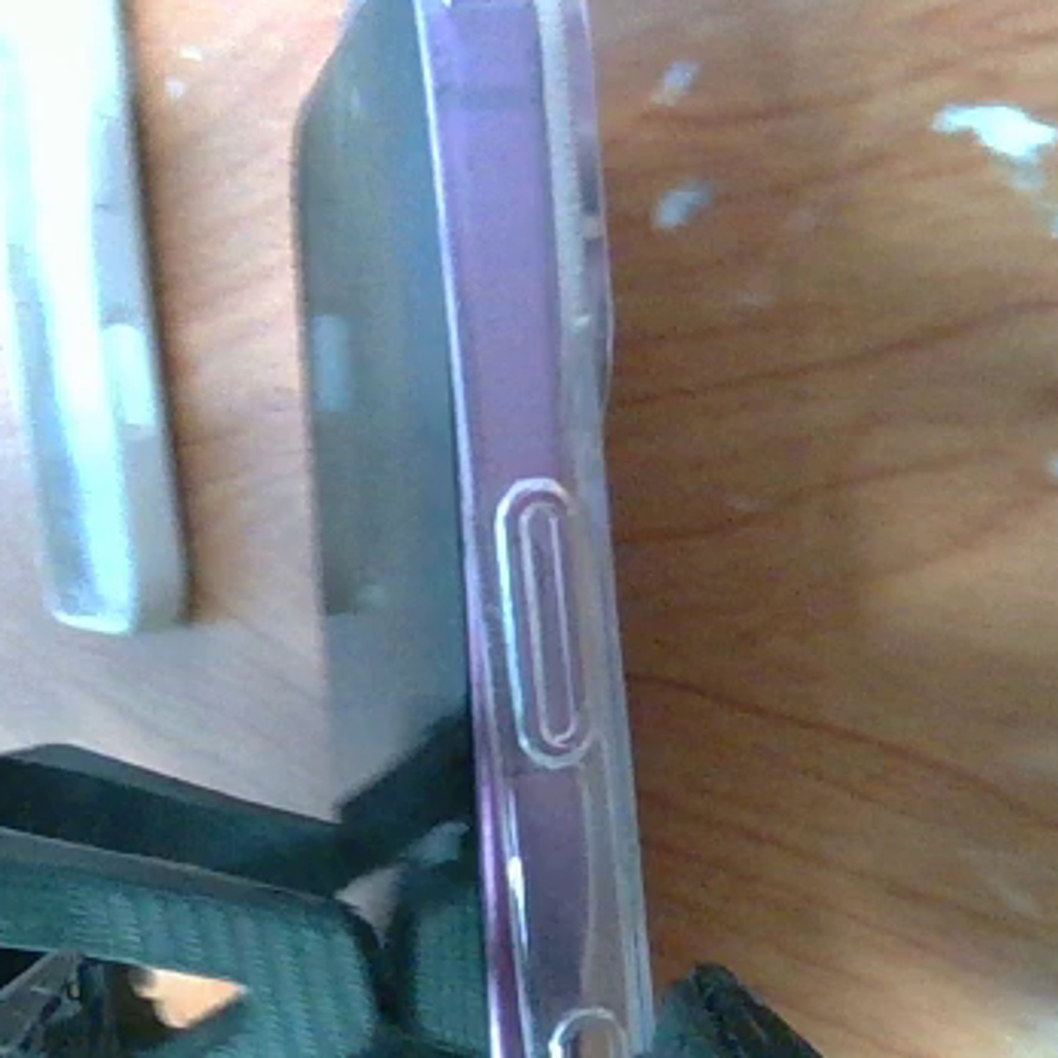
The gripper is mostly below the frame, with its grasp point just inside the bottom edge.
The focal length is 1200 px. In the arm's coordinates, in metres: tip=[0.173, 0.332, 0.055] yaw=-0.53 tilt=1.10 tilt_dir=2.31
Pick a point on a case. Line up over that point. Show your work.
Case: at (571, 486)
Where the gripper would land: (789, 887)
Error right in the image ≈ 0.000 m
Error up in the image ≈ 0.041 m
Image right, in the arm's axes = (cos(yaw), sin(yaw)) = (cos(-0.53), sin(-0.53)) = (0.863, -0.506)
Image up, in the arm's axes = (-sin(yaw), cos(yaw)) = (0.506, 0.863)
Move = error right × image right + error up × image up = 0.000 × (0.863, -0.506) + 0.041 × (0.506, 0.863) = (0.021, 0.035) m
Target = tip + move = (0.173, 0.332) + (0.021, 0.035) = (0.194, 0.367) m
Distance to move = √(0.021² + 0.035²) = 0.041 m
Already lined up (within 0.02 m)? 0.041 ≥ 0.02, so no
